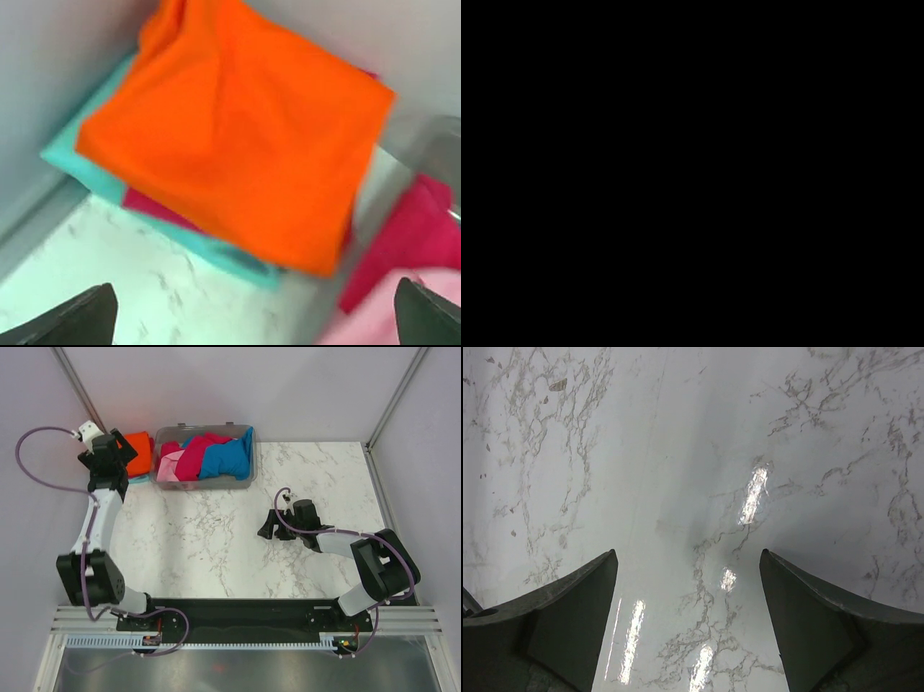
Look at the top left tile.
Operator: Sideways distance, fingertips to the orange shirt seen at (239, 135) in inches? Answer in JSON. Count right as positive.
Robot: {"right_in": -0.5}
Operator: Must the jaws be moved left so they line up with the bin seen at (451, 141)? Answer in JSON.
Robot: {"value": false}
